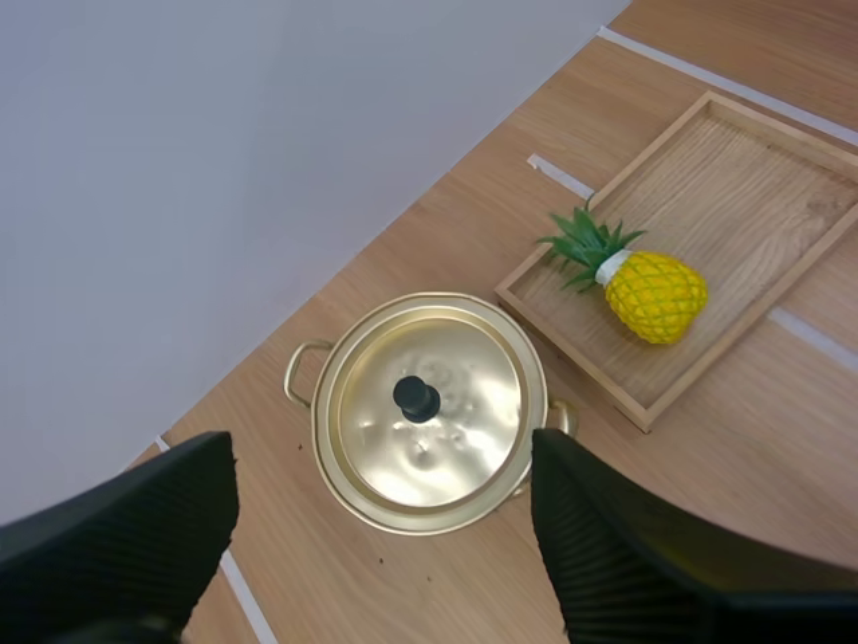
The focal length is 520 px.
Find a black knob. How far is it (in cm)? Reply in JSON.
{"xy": [414, 397], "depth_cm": 33.7}
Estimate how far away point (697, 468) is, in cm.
36.1
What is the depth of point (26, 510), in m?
0.461
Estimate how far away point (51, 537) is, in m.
0.068
